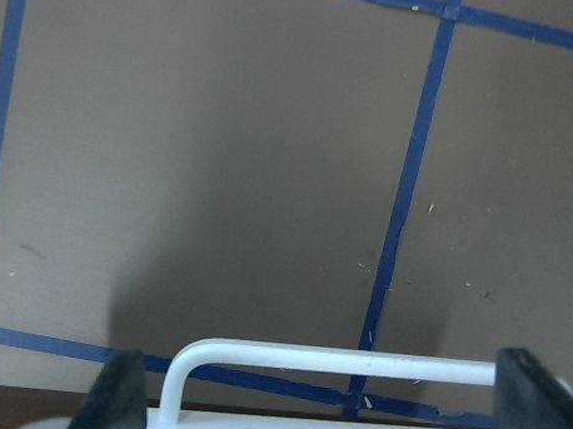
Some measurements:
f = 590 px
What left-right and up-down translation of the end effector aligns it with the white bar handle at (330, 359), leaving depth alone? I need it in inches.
0.3 right, 1.2 down
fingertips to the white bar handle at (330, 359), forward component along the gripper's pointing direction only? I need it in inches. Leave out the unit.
2.3
